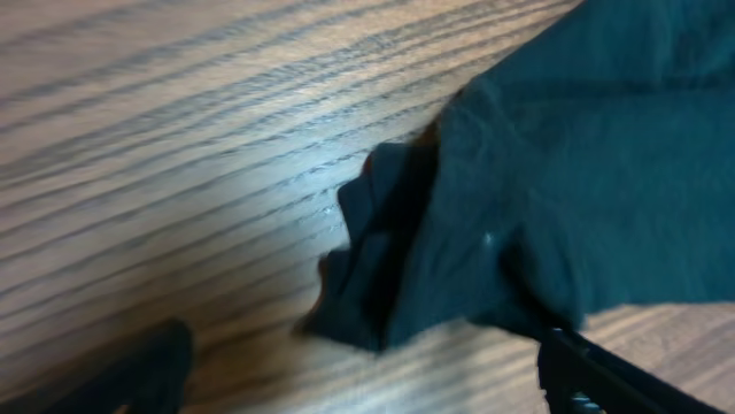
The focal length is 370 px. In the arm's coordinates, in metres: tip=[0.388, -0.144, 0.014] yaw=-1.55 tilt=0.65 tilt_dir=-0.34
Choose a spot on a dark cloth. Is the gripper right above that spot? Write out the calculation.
Dark cloth: at (565, 222)
Spot straight below the gripper: (345, 325)
Error right in the image ≈ 0.084 m
Error up in the image ≈ 0.035 m
Image right, in the arm's axes = (cos(yaw), sin(yaw)) = (cos(-1.55), sin(-1.55)) = (0.021, -1.000)
Image up, in the arm's axes = (-sin(yaw), cos(yaw)) = (1.000, 0.021)
Move = error right × image right + error up × image up = 0.084 × (0.021, -1.000) + 0.035 × (1.000, 0.021) = (0.037, -0.083) m
Goal = tip + move = (0.388, -0.144) + (0.037, -0.083) = (0.425, -0.227) m
Distance to move = √(0.037² + (-0.083)²) = 0.091 m
Lined up (within 0.02 m)? 0.091 ≥ 0.02, so no
